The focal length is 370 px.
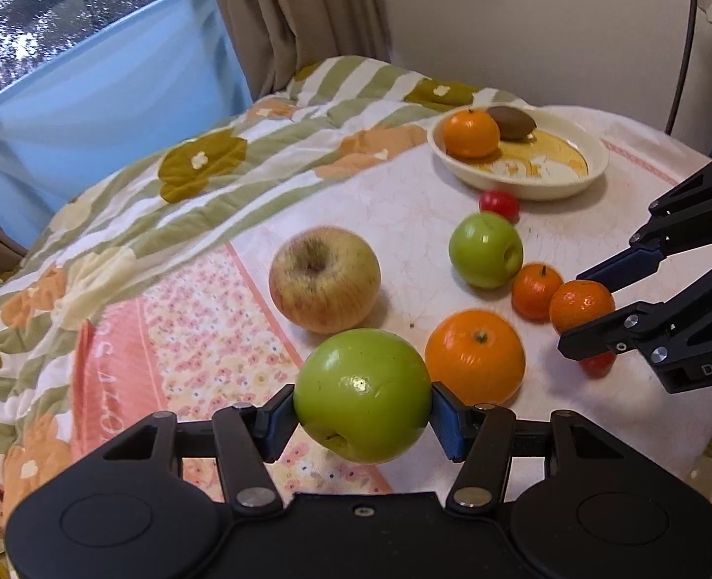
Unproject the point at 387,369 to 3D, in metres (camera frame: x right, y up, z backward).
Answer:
(0.011, -0.028, -0.125)

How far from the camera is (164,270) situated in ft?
2.21

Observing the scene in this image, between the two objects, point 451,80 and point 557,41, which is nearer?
point 557,41

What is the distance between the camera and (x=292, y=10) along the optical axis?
973 millimetres

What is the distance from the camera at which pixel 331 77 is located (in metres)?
1.07

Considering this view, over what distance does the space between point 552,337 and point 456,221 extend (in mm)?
138

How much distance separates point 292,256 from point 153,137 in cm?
134.9

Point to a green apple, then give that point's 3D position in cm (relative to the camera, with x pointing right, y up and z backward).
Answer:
[362,394], at (0.2, -3.5, -12.0)

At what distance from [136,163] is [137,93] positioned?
43.4 cm

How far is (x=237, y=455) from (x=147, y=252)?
742mm

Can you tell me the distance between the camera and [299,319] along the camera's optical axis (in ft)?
0.74

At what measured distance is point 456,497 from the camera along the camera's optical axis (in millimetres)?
57

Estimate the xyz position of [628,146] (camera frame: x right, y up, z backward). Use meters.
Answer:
(0.363, 0.199, -0.365)

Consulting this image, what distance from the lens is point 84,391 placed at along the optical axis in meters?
0.23

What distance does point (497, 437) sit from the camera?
83 millimetres

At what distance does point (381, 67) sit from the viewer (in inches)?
41.09

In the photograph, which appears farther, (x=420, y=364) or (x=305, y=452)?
(x=305, y=452)

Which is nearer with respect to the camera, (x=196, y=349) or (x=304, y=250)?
(x=304, y=250)
